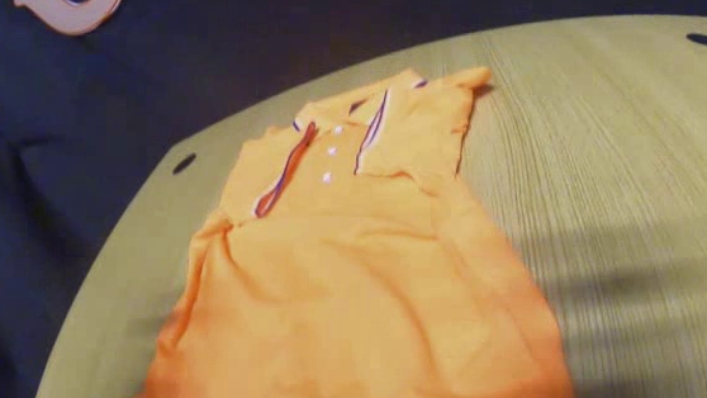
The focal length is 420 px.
1. distance camera the spot at (218, 155)
I need it in centimeters. Reply in plain English.
Roughly 58.6 cm from the viewpoint.
2. distance camera the spot at (179, 81)
I need it in centimeters. Reply in plain English.
Roughly 69.1 cm from the viewpoint.
3. distance camera the spot at (702, 109)
I need it in centimeters. Reply in plain English.
Roughly 23.4 cm from the viewpoint.
4. distance camera the spot at (408, 243)
I need it in centimeters. Reply in plain English.
Roughly 23.2 cm from the viewpoint.
5. distance camera the spot at (101, 132)
I need it in centimeters. Reply in plain English.
Roughly 70.2 cm from the viewpoint.
